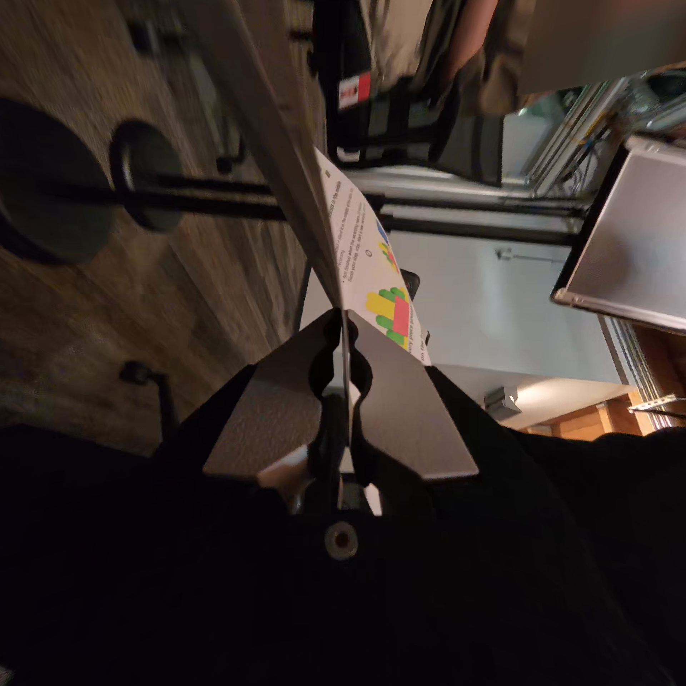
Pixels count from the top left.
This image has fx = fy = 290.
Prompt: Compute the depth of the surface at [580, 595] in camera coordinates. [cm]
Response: Roughly 4.7 cm.

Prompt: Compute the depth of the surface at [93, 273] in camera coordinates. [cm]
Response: Roughly 60.9 cm.

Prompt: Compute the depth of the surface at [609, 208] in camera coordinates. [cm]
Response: Roughly 44.8 cm.

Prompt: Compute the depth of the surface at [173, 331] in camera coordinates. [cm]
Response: Roughly 90.3 cm.

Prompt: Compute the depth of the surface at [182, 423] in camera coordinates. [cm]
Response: Roughly 7.7 cm.

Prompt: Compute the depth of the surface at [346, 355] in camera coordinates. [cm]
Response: Roughly 11.6 cm.

